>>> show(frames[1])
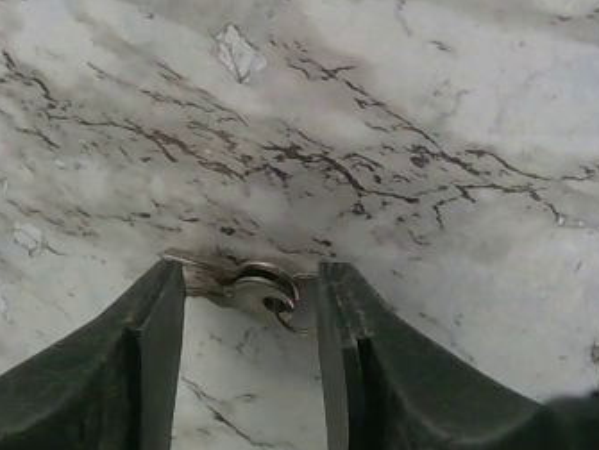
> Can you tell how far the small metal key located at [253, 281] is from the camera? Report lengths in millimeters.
157 mm
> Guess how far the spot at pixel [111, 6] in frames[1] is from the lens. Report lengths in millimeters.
143 mm
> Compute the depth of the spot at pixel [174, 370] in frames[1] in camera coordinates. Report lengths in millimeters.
140 mm
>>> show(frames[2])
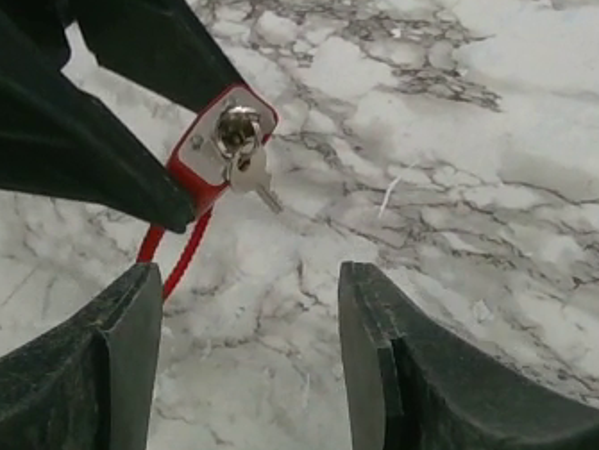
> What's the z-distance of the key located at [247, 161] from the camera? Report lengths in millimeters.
192 mm
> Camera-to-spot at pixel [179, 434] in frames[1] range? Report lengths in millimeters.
178 mm
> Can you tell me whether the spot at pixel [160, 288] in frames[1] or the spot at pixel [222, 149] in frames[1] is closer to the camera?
the spot at pixel [160, 288] in frames[1]
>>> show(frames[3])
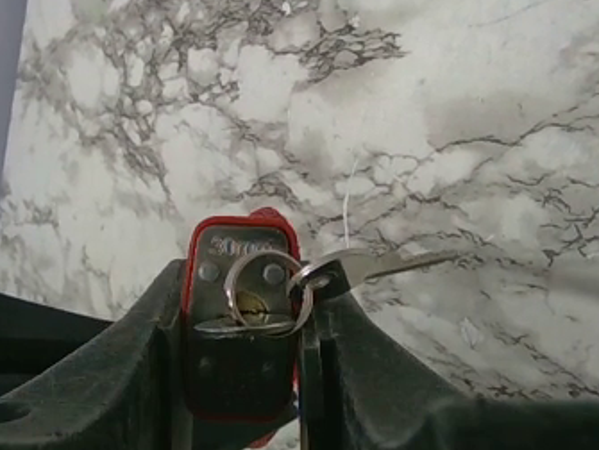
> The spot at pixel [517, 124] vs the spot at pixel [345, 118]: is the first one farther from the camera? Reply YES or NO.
NO
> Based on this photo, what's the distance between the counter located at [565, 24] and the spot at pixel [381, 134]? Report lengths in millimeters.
90 mm
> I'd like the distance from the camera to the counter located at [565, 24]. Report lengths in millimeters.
234 mm
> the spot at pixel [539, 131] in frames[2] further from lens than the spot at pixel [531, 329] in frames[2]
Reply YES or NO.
YES
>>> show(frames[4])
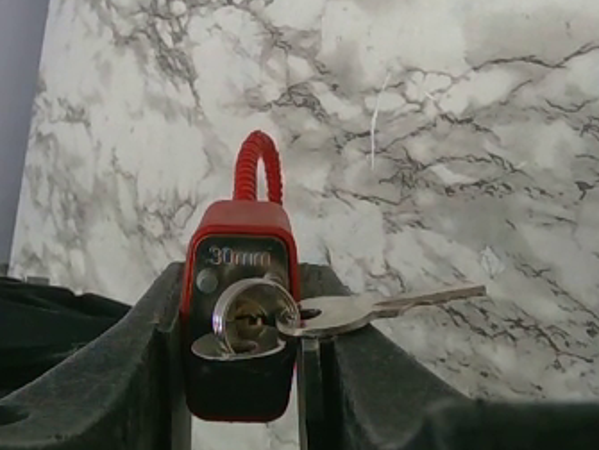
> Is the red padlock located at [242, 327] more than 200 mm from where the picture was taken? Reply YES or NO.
NO
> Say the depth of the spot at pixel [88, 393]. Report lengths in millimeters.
81 mm
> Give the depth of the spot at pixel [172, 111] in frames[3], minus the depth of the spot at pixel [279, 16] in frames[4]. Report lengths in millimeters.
84 mm
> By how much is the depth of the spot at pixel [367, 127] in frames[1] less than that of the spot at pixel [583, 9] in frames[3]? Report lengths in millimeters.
86 mm
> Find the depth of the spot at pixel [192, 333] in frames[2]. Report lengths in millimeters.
351 mm
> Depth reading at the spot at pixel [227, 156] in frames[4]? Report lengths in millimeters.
397 mm
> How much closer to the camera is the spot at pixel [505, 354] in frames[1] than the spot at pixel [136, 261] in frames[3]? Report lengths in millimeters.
313 mm
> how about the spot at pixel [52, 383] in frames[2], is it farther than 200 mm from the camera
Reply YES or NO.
NO
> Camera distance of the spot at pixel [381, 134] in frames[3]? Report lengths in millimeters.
299 mm
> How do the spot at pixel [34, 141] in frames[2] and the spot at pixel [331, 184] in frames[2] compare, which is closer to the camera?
the spot at pixel [34, 141] in frames[2]
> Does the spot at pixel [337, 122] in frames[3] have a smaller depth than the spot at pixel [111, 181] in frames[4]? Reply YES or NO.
YES
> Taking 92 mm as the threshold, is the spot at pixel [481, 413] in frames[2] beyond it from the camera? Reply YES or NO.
NO
